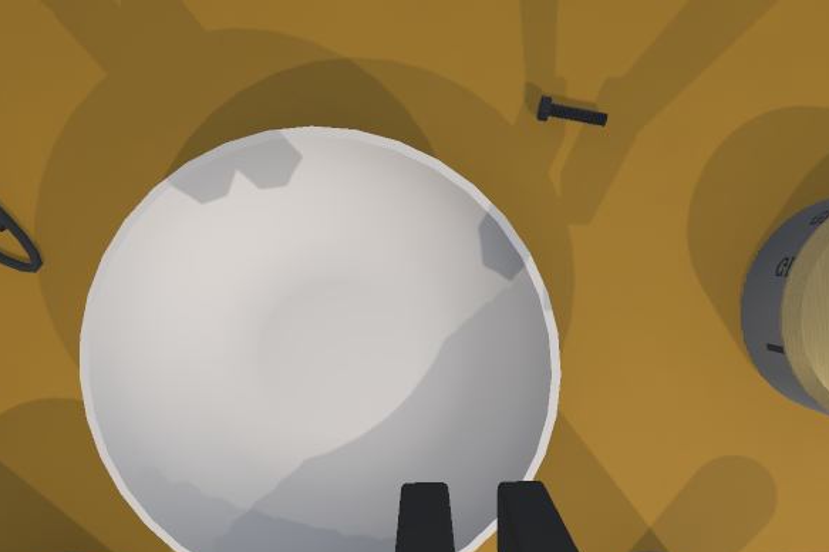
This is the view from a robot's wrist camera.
Q: Up or down in the image to point at the can near (822, 308)? Answer in a sentence.
A: To be aimed dead at the can near (822, 308), I should move in my camera view up.
Q: The bowl near (316, 357) is the target. How far do I shift sideways and vertically to align? Answer in a sentence.
A: The planar move that aligns the end effector with the bowl near (316, 357) is 53 millimetres left and 16 millimetres up.
Q: Compute the x-y correction (tool frame, no approach) needed to point the gripper at the bolt near (569, 113). Answer in a sentence.
A: Pointing the fingers straight at the bolt near (569, 113) calls for a shift of 44 millimetres right and 109 millimetres up.
Q: What's the camera depth reading for the bowl near (316, 357)? Answer in a sentence.
A: The range from the camera to the bowl near (316, 357) is 227 millimetres.
Q: Work out where to send the fingers, relative to themselves, to reach the spot at pixel (250, 77). Answer in a sentence.
A: My fingers reach the spot at pixel (250, 77) once I move 77 millimetres left, 123 millimetres up and 114 millimetres forward.
Q: lateral offset of the can near (822, 308) from the gripper fingers? Answer in a sentence.
A: Centering the tool tip on the can near (822, 308) calls for a sideways translation of 123 millimetres right.
Q: Gripper vs the spot at pixel (469, 265) in the camera picture: move up or move down to point straight at it? Answer in a sentence.
A: As shown by the wrist cam, the gripper reaches the spot at pixel (469, 265) in aim by moving up.
Q: how far is the spot at pixel (147, 492) in front of gripper along the direction its pointing
Answer in a sentence.
A: The forward distance from the fingertips along the approach axis to the spot at pixel (147, 492) is 73 millimetres.
